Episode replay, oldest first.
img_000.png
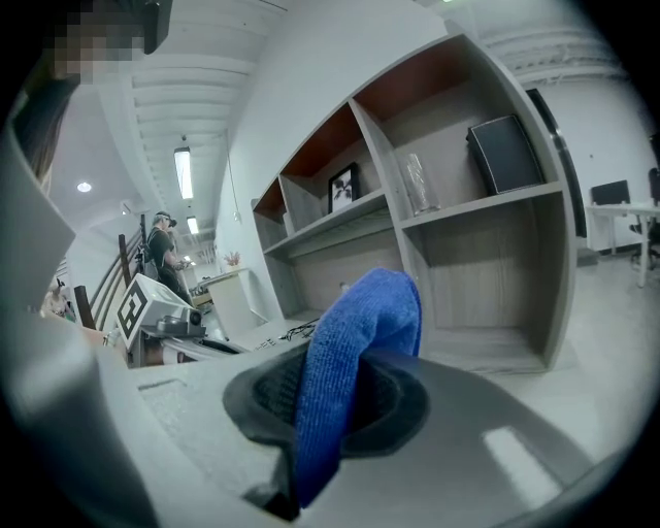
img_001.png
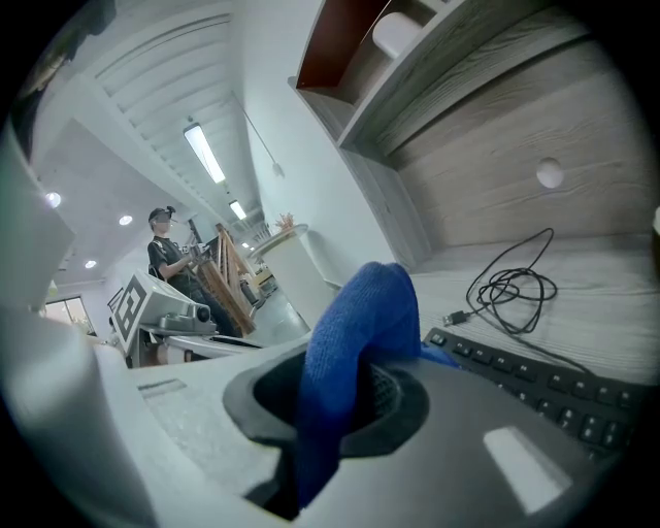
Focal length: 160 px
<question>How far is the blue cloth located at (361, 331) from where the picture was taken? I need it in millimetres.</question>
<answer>77</answer>
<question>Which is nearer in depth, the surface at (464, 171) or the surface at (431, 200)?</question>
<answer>surface at (464, 171)</answer>
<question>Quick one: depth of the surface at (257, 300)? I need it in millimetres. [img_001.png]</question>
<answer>3196</answer>
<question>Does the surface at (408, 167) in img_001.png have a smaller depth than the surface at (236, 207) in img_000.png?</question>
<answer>yep</answer>
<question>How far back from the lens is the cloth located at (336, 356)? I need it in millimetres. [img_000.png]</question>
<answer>68</answer>
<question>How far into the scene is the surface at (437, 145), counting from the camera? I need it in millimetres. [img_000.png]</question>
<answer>249</answer>
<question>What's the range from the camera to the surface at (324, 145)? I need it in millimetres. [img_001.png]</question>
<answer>604</answer>
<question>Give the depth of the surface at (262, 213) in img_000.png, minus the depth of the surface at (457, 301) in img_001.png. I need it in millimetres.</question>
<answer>518</answer>
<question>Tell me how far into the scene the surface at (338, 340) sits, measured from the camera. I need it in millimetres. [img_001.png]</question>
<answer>71</answer>
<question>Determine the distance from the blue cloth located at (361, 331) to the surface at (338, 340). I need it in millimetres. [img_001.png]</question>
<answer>14</answer>
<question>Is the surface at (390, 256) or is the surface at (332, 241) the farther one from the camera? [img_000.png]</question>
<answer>surface at (332, 241)</answer>
